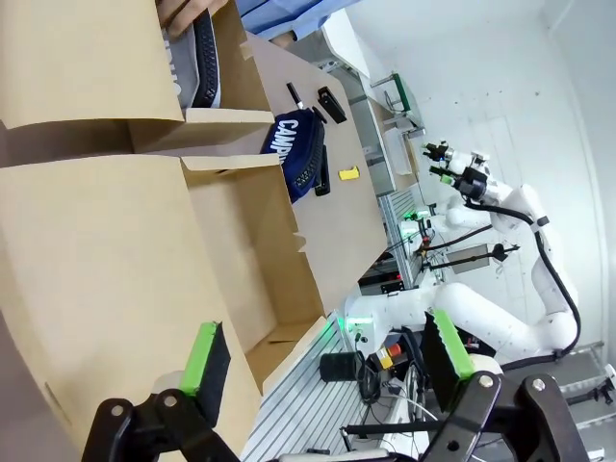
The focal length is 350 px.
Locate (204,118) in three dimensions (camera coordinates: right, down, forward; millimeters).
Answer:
(-106, -120, 334)

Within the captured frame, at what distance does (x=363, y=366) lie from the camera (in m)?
0.956

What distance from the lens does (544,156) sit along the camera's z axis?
2594mm

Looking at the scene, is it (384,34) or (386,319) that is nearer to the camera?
(386,319)

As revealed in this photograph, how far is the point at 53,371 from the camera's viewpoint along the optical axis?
130mm

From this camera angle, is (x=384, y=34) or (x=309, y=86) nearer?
(x=309, y=86)

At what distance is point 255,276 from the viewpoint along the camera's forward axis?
0.498 meters

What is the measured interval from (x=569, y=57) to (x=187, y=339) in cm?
362.1

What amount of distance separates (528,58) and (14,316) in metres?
3.609

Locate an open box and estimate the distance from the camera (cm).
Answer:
(105, 269), 18.4 cm

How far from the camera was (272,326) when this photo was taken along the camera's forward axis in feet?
1.664

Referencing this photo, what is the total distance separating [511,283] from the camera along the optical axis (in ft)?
9.640

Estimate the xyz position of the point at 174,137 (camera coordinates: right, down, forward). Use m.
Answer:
(-0.147, -0.109, 0.357)

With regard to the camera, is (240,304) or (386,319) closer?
(240,304)

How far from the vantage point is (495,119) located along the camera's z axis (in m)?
2.721

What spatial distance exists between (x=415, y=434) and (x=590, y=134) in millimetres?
2998

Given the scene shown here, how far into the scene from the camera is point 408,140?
2.368m

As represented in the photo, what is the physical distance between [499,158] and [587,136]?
3.156ft
